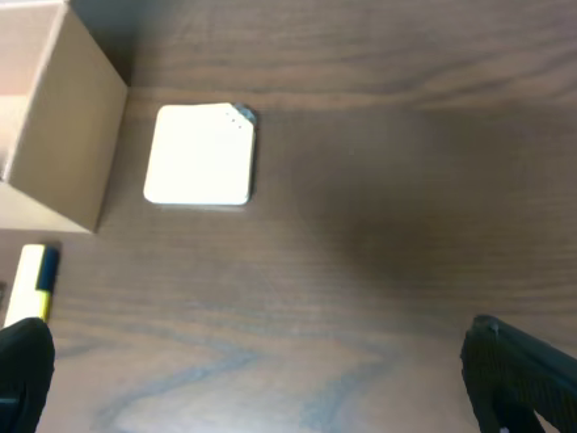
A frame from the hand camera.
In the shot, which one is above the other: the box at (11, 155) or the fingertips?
The box at (11, 155).

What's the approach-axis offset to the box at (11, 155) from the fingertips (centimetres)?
Around 15.6 centimetres.

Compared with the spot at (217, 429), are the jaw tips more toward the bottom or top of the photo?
Top.

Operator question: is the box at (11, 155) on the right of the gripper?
Nope.

